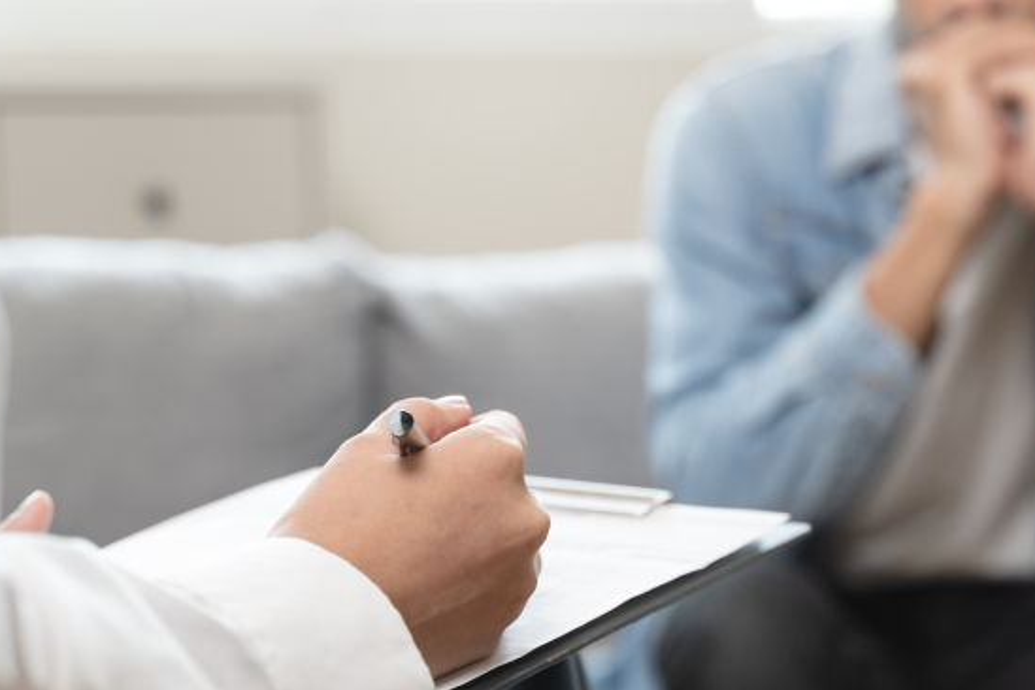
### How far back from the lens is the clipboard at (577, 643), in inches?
I'd say 30.2 in.

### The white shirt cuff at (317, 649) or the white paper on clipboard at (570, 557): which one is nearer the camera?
Should be the white shirt cuff.

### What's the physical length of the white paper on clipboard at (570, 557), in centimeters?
It comes to about 29.2 cm.

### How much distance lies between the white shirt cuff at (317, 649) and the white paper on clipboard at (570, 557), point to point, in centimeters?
That's roughly 20.5 cm.

